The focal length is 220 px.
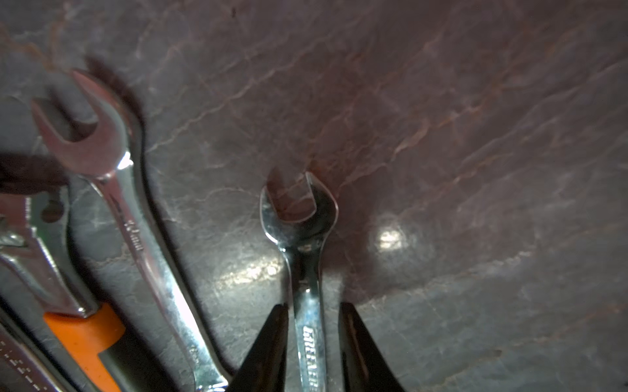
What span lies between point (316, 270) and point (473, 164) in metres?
0.072

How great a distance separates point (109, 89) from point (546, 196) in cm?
16.5

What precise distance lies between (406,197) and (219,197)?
0.246 feet

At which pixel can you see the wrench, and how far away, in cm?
(308, 258), 9.2 cm

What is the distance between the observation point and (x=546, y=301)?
99 millimetres

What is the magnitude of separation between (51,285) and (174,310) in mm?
51

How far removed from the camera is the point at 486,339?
0.354ft

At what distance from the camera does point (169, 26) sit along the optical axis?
0.072m

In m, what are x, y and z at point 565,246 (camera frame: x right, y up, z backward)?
(0.105, -0.021, -0.090)

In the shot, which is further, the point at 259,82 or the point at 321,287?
the point at 321,287

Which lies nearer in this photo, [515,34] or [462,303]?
[515,34]

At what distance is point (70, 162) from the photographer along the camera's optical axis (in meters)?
0.085

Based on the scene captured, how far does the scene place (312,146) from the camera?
0.082 meters

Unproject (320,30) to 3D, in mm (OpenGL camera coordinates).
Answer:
(3, 48, -71)

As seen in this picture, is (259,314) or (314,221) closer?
(314,221)

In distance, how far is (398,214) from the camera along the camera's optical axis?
8.9cm

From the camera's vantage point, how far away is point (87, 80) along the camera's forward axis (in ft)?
0.253

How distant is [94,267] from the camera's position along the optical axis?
0.344 ft
